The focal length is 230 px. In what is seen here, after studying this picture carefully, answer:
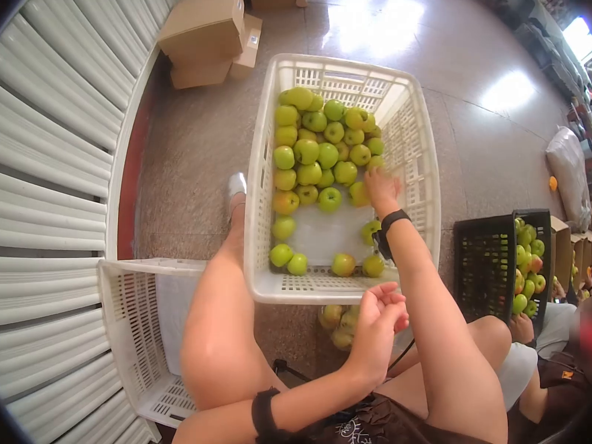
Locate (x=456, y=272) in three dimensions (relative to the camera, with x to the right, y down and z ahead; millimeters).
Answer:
(596, 194, 676)

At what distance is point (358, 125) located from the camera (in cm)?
56.2

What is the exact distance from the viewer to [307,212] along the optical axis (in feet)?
2.04

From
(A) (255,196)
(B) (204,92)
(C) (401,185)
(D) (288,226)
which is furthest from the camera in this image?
(B) (204,92)

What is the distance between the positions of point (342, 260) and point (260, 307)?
0.891ft

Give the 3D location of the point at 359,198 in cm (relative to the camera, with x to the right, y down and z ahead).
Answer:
(17.5, -6.4, 61.0)

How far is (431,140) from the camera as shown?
0.41 metres

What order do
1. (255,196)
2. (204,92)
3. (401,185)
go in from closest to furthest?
1. (255,196)
2. (401,185)
3. (204,92)

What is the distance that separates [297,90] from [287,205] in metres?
0.29

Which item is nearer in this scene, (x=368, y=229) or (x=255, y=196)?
(x=255, y=196)

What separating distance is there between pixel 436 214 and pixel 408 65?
2.634ft

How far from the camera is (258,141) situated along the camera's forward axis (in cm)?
39.7

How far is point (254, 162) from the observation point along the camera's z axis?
0.40 m

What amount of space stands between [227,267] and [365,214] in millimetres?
454

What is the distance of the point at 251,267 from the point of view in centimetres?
37.9

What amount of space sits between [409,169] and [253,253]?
42.2cm

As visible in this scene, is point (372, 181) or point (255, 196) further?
point (372, 181)

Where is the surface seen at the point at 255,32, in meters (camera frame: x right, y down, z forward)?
(-0.165, -0.768, 0.675)

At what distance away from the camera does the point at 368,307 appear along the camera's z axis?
0.24 m

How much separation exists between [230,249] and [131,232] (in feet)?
1.54

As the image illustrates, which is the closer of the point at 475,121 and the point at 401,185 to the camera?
the point at 401,185

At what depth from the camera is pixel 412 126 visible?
0.47 meters

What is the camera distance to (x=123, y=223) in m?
0.61
